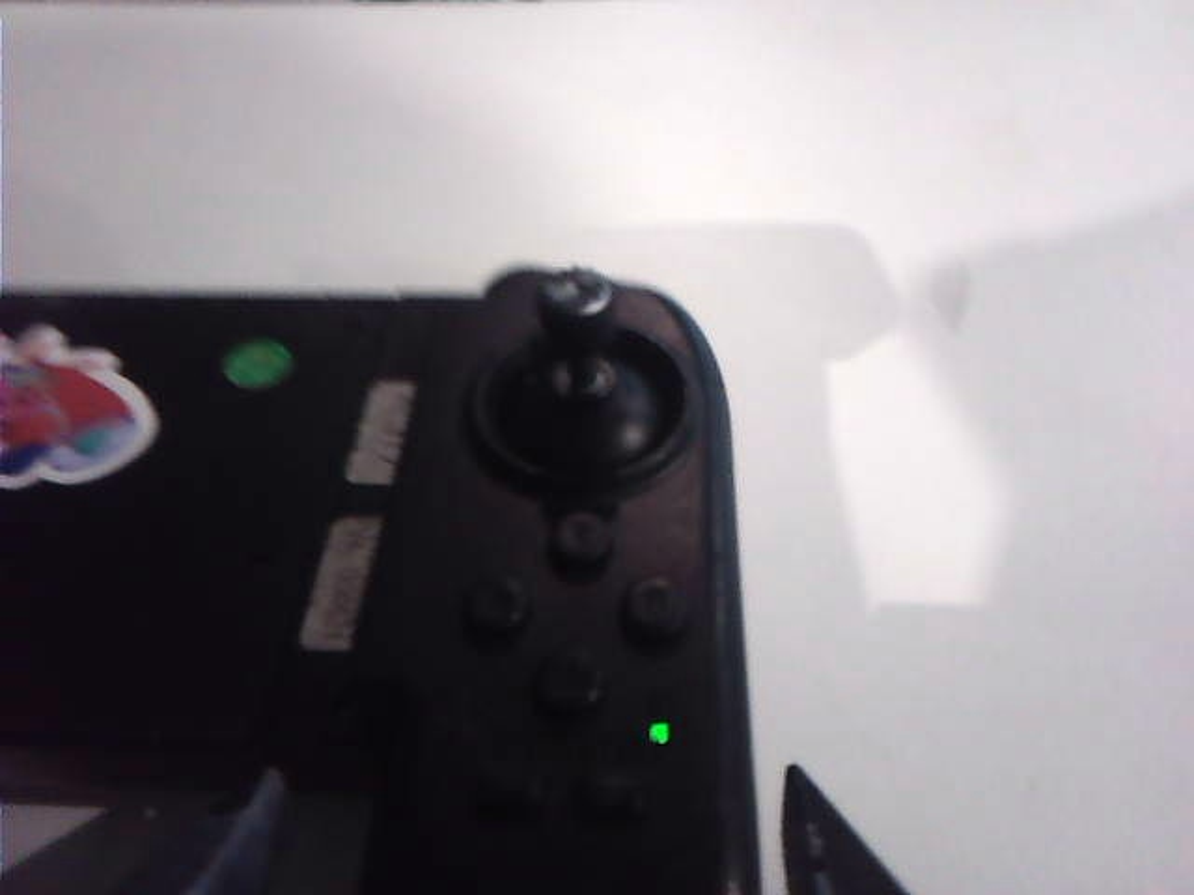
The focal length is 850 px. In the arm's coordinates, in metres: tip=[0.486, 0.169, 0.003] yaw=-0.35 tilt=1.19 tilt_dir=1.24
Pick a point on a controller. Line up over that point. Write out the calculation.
Controller: at (387, 550)
Going straight down, the gripper lands at: (528, 775)
Offset right in the picture ≈ -0.019 m
Offset up in the picture ≈ 0.025 m
Picture right, in the arm's axes = (cos(yaw), sin(yaw)) = (cos(-0.35), sin(-0.35)) = (0.939, -0.343)
Picture up, in the arm's axes = (-sin(yaw), cos(yaw)) = (0.343, 0.939)
Move = offset right * picture right + offset up * picture up = -0.019 * (0.939, -0.343) + 0.025 * (0.343, 0.939) = (-0.009, 0.030) m
New position = tip + move = (0.486, 0.169) + (-0.009, 0.030) = (0.477, 0.199) m
Length of the move = sqrt((-0.009)^2 + 0.030^2) = 0.031 m
Lined up before the move (within 0.02 m)? 0.031 >= 0.02, so no
